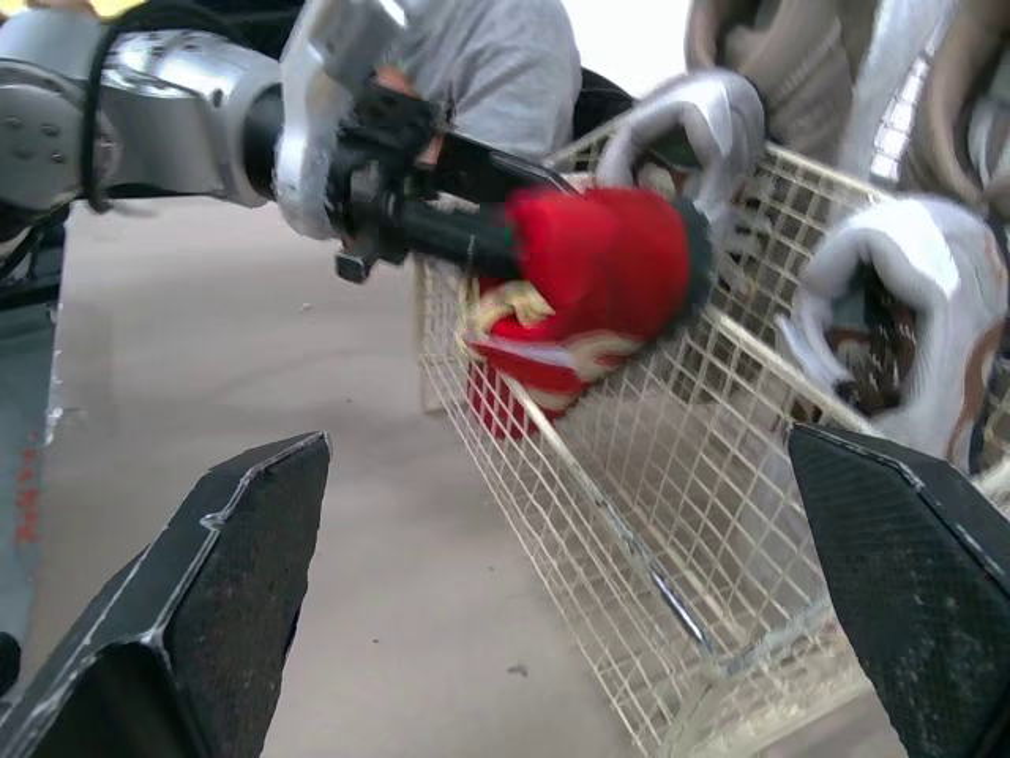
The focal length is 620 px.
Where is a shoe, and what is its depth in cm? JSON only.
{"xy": [935, 259], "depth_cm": 16.6}
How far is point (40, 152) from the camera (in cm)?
23.8
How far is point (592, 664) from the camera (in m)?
0.253
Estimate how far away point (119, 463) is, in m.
0.318
